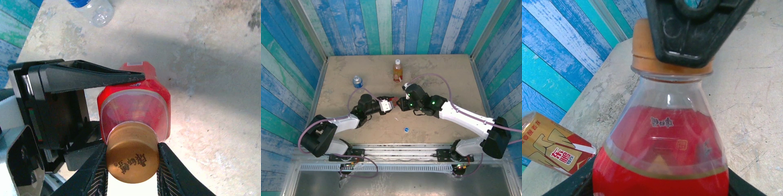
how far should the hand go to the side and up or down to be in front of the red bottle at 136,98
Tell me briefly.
Adjust 3 millimeters right and 19 millimeters up.
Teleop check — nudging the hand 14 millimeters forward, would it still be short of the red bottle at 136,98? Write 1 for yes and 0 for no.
1
